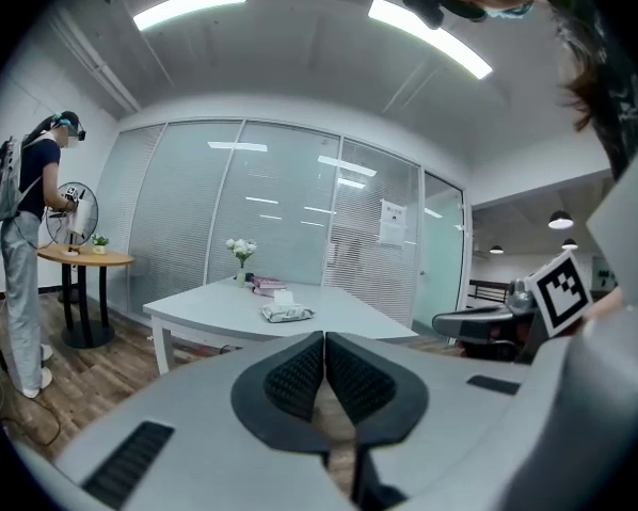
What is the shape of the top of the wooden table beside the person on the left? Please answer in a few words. It is round.
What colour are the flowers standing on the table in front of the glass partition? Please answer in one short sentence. The flowers are white.
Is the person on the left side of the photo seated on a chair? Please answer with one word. No
1 metre: is the wipes pack at (287, 314) farther than that from the camera? no
